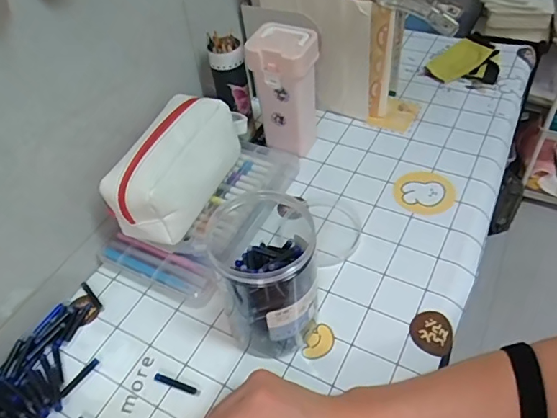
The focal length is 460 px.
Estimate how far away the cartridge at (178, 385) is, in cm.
47.1
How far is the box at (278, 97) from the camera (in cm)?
64.6
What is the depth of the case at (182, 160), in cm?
55.1
